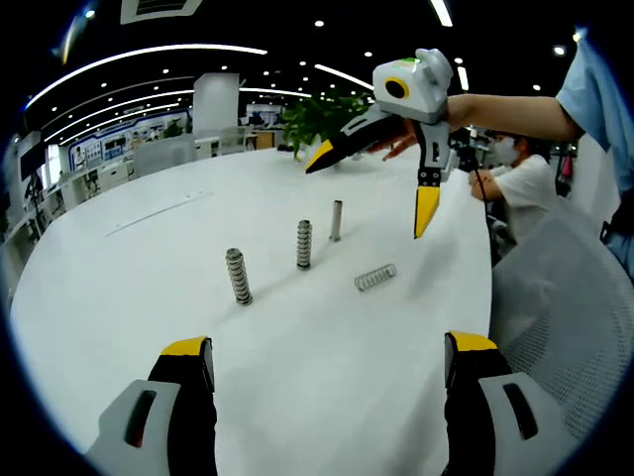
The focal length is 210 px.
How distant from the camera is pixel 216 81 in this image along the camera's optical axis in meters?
3.48

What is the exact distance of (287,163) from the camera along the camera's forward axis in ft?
2.55

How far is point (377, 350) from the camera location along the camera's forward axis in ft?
0.52

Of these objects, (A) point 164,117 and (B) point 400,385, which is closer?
(B) point 400,385

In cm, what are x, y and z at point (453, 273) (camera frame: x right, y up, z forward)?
(17.8, -4.4, 25.5)

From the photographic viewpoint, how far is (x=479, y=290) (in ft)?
0.74

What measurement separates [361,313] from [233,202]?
34.5cm

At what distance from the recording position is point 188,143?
1.05m

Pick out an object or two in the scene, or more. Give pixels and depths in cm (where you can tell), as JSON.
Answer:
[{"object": "grey mesh chair", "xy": [565, 297]}, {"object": "sprung pins", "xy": [238, 277], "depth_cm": 17.1}, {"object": "bare pin", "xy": [338, 220], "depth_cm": 28.9}, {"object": "loose spring", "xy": [375, 279], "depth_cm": 22.9}]

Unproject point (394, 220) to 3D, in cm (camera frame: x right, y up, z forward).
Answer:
(13.1, 4.0, 38.6)

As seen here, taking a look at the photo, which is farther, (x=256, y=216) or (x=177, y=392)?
(x=256, y=216)

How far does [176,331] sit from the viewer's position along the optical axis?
0.14 metres

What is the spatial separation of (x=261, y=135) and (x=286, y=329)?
14.175 feet

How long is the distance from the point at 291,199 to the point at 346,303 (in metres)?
0.29

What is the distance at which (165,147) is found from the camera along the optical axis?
0.94 meters

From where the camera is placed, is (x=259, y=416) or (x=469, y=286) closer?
(x=259, y=416)

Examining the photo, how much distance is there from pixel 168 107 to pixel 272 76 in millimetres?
3112

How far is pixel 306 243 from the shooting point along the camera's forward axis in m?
0.23
